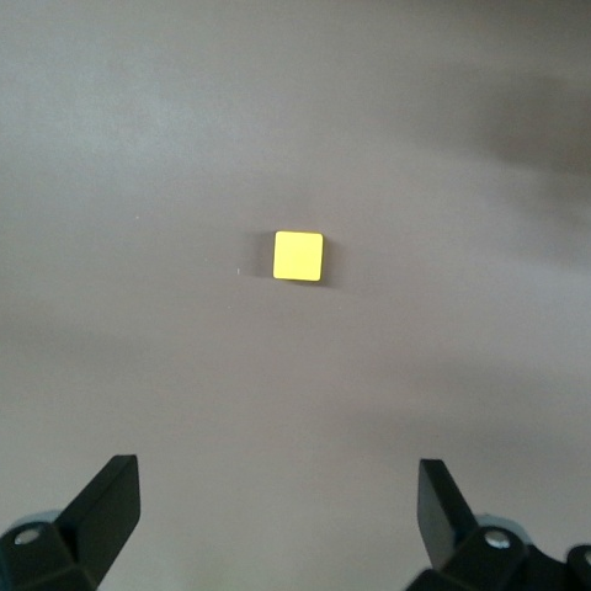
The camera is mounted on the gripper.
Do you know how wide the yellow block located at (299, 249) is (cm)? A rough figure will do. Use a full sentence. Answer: The real width of the yellow block located at (299, 249) is roughly 5 cm.
